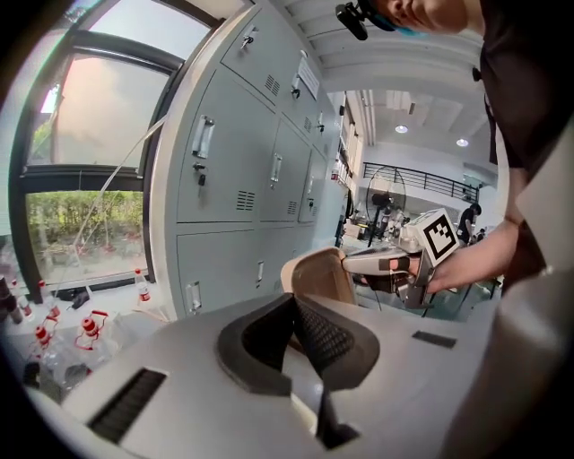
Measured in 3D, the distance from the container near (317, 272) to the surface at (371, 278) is 0.120 m.
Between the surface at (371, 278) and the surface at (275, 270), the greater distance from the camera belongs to the surface at (275, 270).
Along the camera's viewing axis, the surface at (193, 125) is 0.233 m out.
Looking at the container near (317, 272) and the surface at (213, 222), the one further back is the surface at (213, 222).
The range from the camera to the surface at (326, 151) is 0.884 m.
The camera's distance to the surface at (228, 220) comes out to 0.396 m.
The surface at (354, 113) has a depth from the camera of 3.454 m.
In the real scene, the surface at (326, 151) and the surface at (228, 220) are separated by 0.848 m, point to point.
